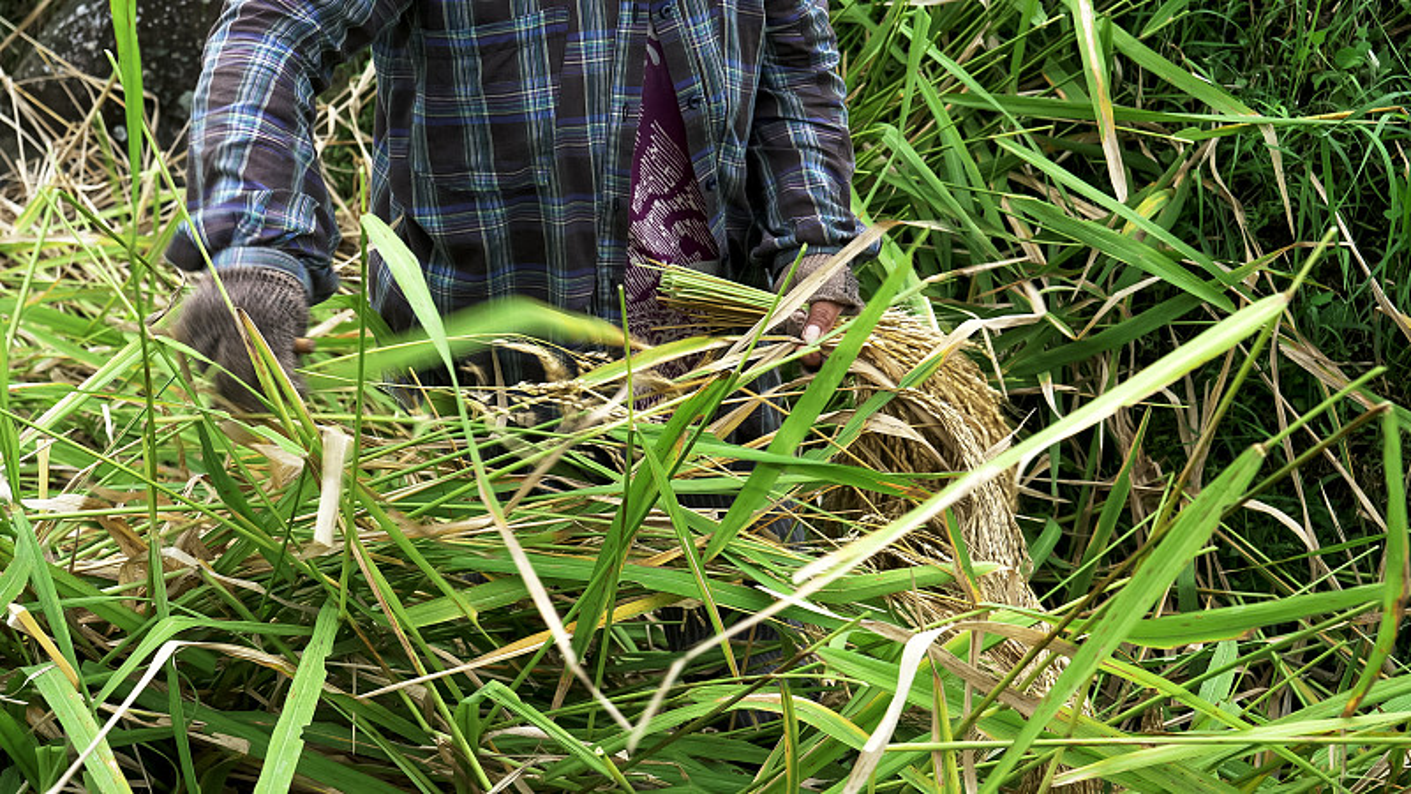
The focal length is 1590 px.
The real-world width of the gray glove at (226, 337) is close to 0.12 m.
